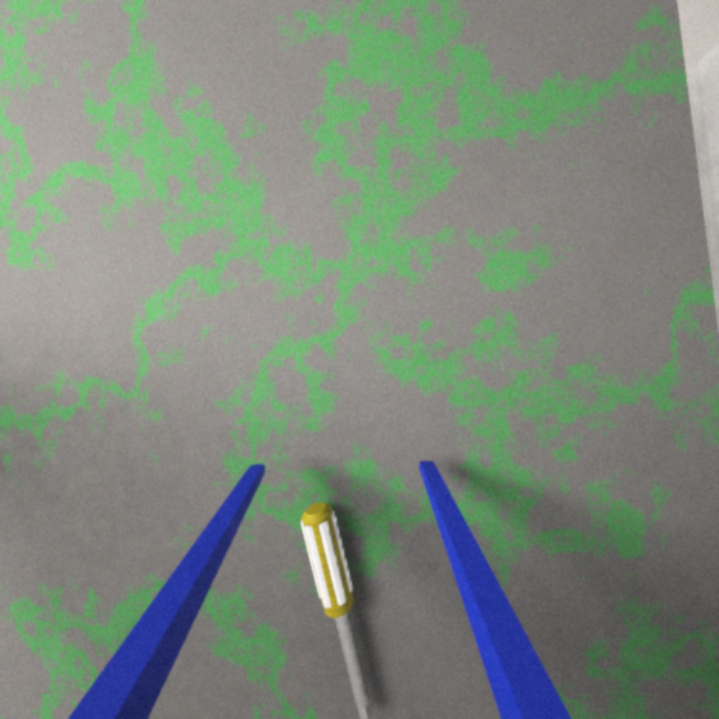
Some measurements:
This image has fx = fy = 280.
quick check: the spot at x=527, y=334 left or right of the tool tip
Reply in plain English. Right, judging by the image.
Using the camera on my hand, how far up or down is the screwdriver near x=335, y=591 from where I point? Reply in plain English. It's 0.074 meters down.
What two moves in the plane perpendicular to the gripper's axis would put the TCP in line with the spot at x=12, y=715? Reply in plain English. About 0.269 meters to the left and 0.239 meters down.
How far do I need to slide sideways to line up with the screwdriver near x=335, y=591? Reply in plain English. It's 0.004 meters to the left.
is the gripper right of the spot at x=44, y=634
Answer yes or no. Yes.
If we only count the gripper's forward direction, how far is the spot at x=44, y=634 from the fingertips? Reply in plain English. About 0.027 meters, forward only.
